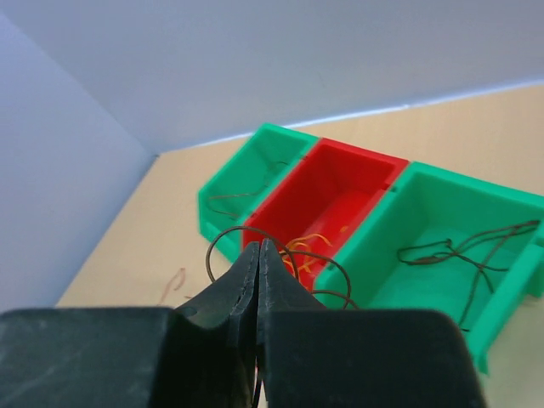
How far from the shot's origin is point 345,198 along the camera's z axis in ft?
1.37

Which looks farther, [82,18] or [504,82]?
[82,18]

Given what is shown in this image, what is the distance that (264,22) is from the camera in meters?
0.46

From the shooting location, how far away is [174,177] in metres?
0.71

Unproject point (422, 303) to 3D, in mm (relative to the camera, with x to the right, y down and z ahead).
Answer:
(131, 86, 295)

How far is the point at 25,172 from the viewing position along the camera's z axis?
635mm

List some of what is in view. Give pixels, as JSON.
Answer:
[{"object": "thin dark wire", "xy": [229, 213]}]

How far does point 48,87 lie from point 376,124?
2.107ft

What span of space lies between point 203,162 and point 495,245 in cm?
53.2

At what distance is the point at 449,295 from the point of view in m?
0.29

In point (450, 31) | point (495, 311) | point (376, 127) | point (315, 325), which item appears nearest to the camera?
point (315, 325)

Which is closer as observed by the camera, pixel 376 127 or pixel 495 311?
pixel 495 311

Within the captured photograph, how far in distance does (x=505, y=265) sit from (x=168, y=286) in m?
0.41

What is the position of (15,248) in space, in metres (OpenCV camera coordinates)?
(-0.479, 0.078, 0.617)

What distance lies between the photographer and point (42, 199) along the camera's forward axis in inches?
25.72

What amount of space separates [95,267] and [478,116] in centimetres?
67.2

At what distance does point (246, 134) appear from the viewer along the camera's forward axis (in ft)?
2.17

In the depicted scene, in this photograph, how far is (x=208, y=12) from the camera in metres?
0.47
